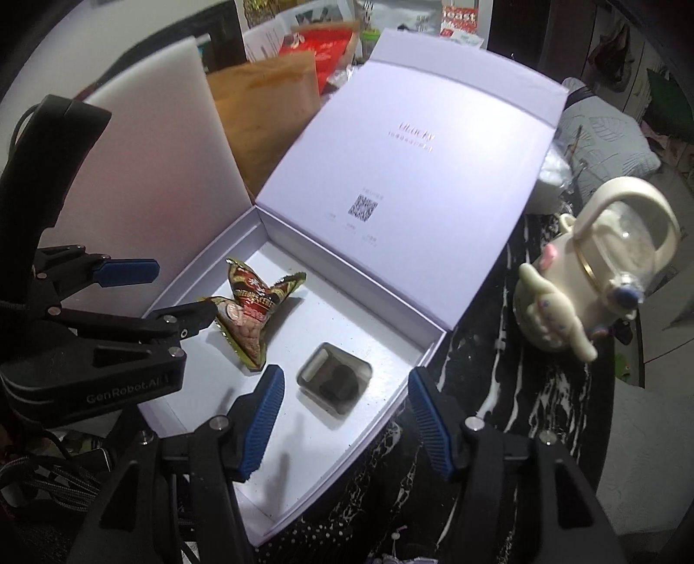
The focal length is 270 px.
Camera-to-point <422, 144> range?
Approximately 0.189 m.
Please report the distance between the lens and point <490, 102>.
Depth: 0.166 m.
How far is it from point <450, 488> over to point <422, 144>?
Around 0.294 m, point to point.
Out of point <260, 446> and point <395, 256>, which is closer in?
Point <260, 446> is nearer the lens.
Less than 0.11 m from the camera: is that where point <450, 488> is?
no
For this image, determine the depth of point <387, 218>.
Approximately 0.197 m.
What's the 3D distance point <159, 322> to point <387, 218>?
Roughly 0.170 m.
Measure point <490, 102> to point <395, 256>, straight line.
roughly 0.177 m
